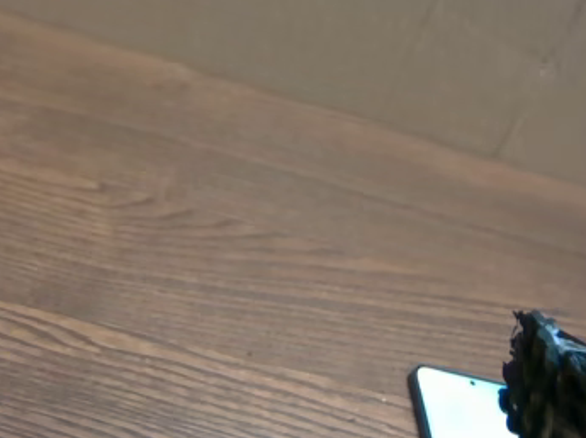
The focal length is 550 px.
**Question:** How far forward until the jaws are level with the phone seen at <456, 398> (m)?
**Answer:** Around 0.148 metres

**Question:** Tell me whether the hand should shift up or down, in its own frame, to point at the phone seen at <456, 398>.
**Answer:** Down

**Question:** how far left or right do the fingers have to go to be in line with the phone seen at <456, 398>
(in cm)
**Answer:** Right 11.4 centimetres

